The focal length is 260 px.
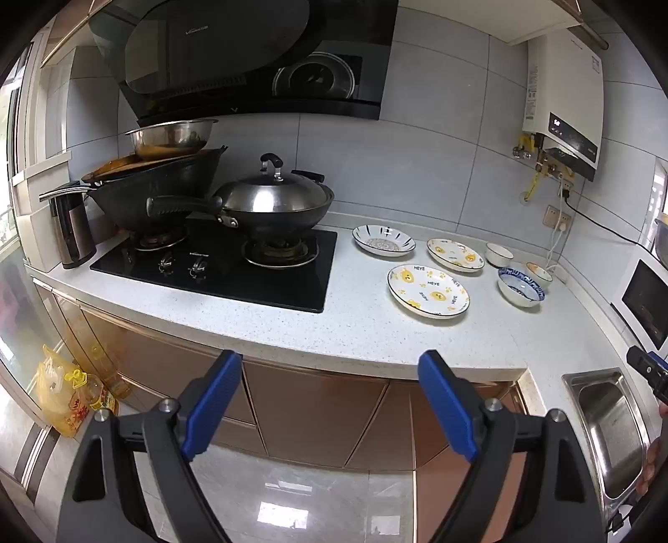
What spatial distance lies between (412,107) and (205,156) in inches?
23.11

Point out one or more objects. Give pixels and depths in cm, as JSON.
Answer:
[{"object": "black gas stove", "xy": [217, 267], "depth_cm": 53.6}, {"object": "large bear-print plate", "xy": [428, 291], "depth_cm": 54.9}, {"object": "plain white bowl", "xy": [499, 254], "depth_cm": 75.4}, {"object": "smaller bear-print plate", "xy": [455, 255], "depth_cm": 74.5}, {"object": "blue-striped plate", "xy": [383, 239], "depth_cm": 77.0}, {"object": "blue-patterned bowl", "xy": [520, 286], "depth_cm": 59.5}]

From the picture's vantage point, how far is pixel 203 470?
69.7cm

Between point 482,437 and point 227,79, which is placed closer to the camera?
point 482,437

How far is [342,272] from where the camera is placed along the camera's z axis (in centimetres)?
58.2

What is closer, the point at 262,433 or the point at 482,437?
the point at 482,437

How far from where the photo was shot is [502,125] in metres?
0.57

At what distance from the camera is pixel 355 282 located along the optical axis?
0.56 meters

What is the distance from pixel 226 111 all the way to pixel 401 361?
0.79m

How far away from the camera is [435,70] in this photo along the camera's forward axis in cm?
52.1

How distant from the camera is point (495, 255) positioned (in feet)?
2.30

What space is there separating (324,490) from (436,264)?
2.948ft

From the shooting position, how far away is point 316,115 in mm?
647

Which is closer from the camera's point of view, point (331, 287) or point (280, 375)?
point (280, 375)

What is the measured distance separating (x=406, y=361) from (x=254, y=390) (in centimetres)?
31.5

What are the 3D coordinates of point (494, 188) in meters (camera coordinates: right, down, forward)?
(0.553, -0.305, 0.690)

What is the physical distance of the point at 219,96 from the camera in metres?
0.57

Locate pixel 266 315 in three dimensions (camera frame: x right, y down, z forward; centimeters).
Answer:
(-11.1, 6.3, 43.5)
